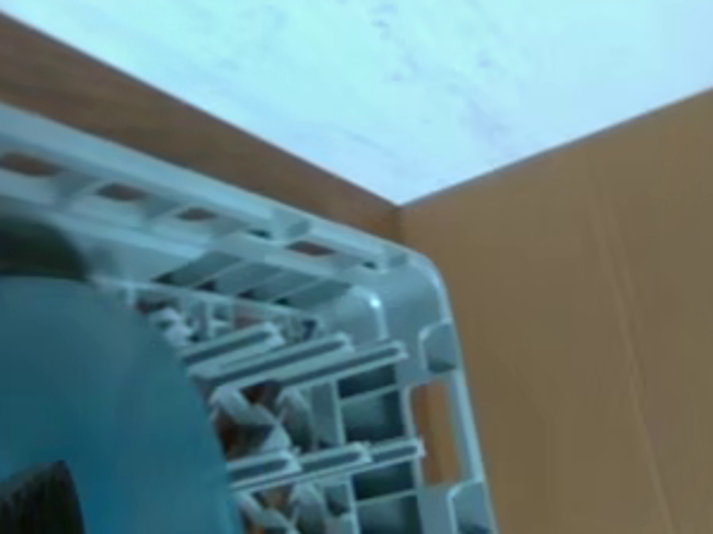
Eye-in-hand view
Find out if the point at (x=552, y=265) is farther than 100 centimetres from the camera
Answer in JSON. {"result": false}
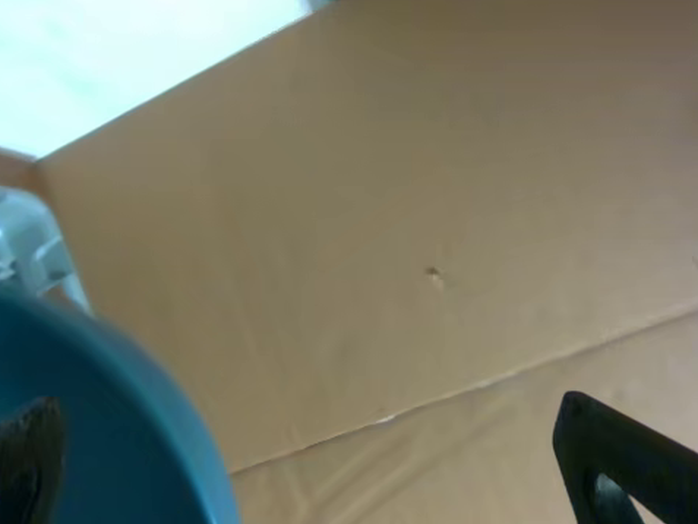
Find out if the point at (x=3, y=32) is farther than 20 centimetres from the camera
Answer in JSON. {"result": true}
